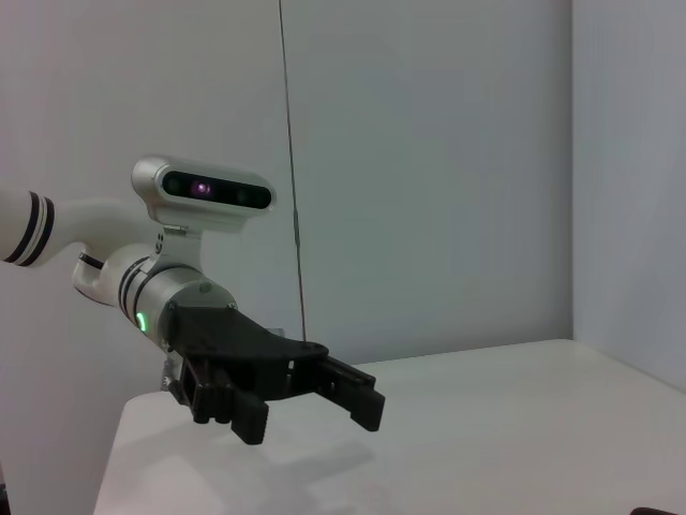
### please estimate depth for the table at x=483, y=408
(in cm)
70.3

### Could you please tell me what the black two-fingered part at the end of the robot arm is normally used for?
Gripping and holding objects

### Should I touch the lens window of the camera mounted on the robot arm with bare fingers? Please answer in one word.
No

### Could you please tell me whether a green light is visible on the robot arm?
Yes, a green light is glowing on the arm.

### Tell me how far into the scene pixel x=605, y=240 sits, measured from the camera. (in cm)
82.7

